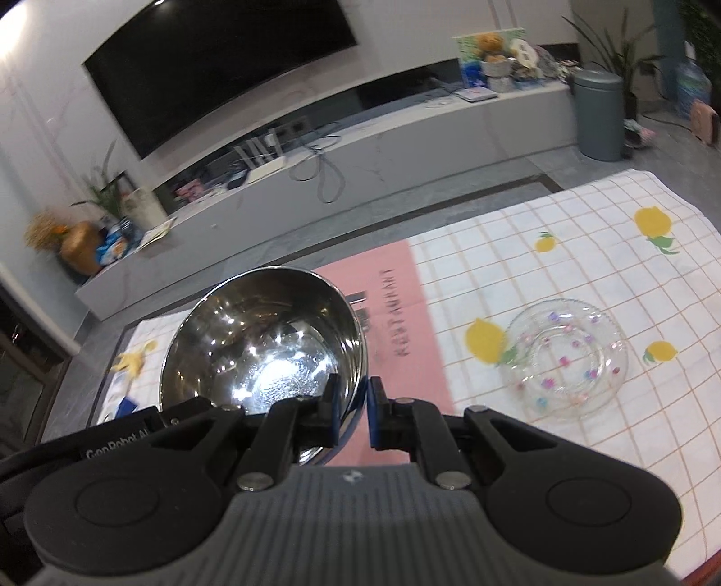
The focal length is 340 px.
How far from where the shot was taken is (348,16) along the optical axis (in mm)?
1086

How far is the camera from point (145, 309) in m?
1.720

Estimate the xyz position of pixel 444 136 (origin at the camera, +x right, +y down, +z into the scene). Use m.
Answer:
(0.385, -0.718, 1.291)

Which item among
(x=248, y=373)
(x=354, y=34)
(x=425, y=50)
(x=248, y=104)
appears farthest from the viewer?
(x=248, y=104)

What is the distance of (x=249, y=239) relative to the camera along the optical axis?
5.245 feet

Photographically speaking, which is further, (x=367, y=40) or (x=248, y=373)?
(x=367, y=40)

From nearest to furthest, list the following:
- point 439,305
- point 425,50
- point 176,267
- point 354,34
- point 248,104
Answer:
point 439,305
point 354,34
point 425,50
point 248,104
point 176,267

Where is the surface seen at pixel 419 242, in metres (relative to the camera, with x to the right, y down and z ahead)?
(0.104, -0.099, 0.535)

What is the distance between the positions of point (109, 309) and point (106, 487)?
8.016 ft

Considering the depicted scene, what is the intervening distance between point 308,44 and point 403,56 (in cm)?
43.9

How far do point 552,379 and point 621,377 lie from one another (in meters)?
0.083

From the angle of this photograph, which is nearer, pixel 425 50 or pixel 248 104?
pixel 425 50

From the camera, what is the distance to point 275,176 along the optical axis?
1377mm

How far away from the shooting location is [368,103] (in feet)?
4.667

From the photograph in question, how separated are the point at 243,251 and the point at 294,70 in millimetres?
934

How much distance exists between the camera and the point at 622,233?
1.246ft

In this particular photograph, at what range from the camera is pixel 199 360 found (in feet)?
0.609

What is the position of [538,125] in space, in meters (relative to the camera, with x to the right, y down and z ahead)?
(0.838, -0.817, 1.220)

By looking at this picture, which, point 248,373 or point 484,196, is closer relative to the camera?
point 248,373

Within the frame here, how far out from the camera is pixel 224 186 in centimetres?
155.6

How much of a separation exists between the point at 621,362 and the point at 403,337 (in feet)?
0.885

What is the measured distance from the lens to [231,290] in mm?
191

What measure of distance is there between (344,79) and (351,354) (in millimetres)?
1572
